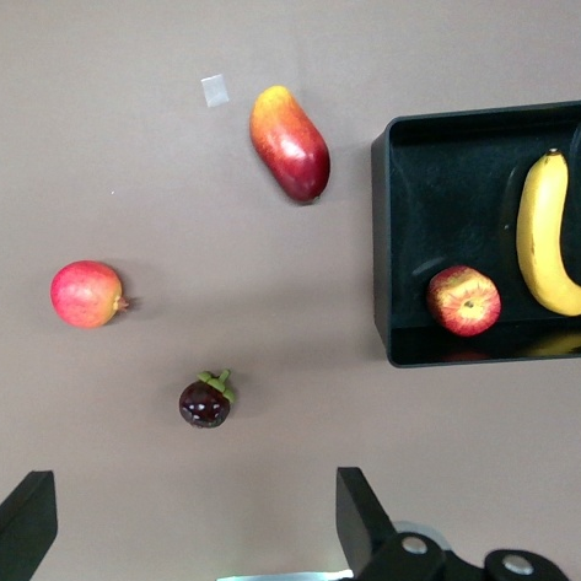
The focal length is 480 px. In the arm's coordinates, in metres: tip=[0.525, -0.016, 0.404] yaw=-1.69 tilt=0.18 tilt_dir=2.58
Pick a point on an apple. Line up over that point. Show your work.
Apple: pixel (463, 297)
Spot straight below the gripper: (246, 265)
Error right in the image ≈ 0.230 m
Error up in the image ≈ -0.026 m
Image right, in the arm's axes = (cos(yaw), sin(yaw)) = (cos(-1.69), sin(-1.69)) = (-0.119, -0.993)
Image up, in the arm's axes = (-sin(yaw), cos(yaw)) = (0.993, -0.119)
Move = error right × image right + error up × image up = 0.230 × (-0.119, -0.993) + (-0.026) × (0.993, -0.119) = (-0.053, -0.225) m
Target = tip + move = (0.525, -0.016) + (-0.053, -0.225) = (0.472, -0.241) m
Distance to move = √((-0.053)² + (-0.225)²) = 0.231 m
Lined up before the move (within 0.02 m)? 0.231 ≥ 0.02, so no
